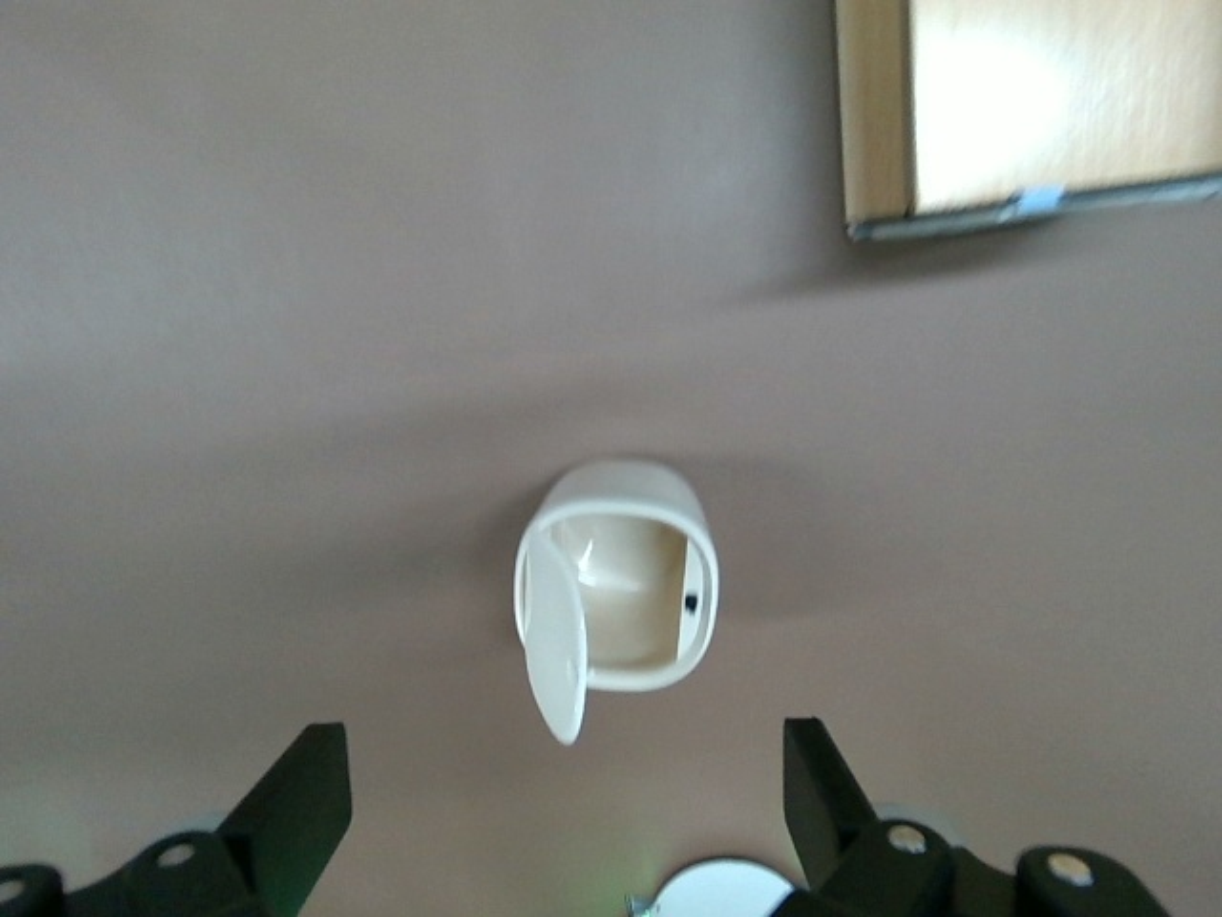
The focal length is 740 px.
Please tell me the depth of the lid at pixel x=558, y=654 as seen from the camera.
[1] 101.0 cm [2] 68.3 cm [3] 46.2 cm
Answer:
3
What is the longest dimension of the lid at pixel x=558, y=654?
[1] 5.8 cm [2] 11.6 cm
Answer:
2
